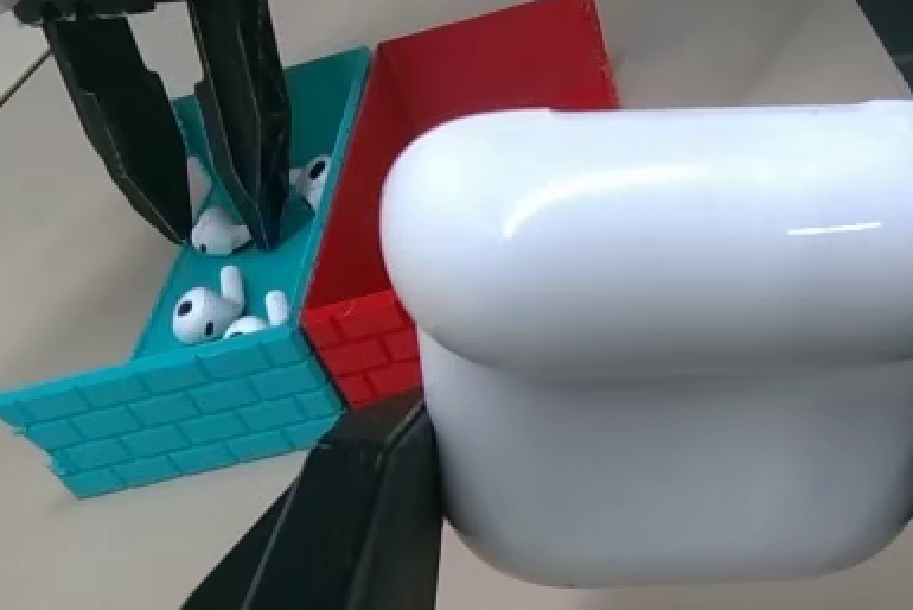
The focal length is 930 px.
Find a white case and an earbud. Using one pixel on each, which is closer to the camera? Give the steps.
White case: pixel (688, 316), depth ≈ 7.2 cm
Earbud: pixel (202, 314), depth ≈ 24.3 cm
Depths: 7.2 < 24.3
Closer to the camera: white case
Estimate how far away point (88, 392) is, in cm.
20.1
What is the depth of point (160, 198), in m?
0.271
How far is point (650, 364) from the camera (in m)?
0.076
